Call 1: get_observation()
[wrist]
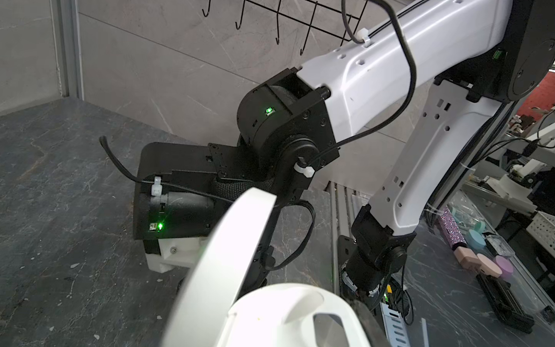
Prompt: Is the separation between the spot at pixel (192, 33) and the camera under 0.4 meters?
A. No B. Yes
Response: A

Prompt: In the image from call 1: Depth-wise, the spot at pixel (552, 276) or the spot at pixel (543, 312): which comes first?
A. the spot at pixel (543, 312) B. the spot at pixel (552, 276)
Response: A

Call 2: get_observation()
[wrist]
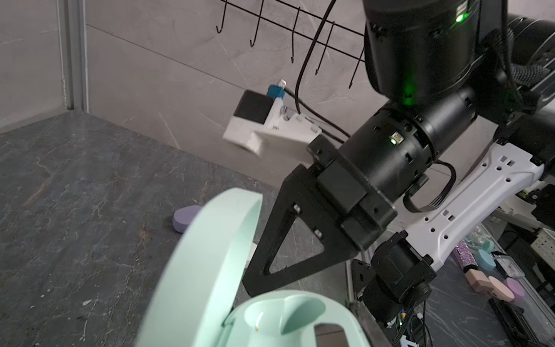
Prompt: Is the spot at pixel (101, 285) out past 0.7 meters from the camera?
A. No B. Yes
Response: A

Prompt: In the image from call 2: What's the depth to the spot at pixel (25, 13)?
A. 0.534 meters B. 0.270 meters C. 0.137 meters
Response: A

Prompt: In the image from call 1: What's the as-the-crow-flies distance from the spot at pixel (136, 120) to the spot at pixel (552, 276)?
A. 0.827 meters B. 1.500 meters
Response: B

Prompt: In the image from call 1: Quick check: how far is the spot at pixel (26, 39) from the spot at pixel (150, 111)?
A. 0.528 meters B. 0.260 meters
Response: B

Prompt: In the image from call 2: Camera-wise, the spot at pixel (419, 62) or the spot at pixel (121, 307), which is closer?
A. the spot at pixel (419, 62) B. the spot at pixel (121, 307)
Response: A

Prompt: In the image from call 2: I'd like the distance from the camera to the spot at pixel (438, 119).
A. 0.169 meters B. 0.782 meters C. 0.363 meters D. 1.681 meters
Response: A

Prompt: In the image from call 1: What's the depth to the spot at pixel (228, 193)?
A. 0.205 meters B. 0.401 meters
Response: A

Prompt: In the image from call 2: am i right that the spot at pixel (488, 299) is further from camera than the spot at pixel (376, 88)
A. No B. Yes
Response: B

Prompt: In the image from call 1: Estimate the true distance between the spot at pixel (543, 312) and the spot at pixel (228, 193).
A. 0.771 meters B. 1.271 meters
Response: A

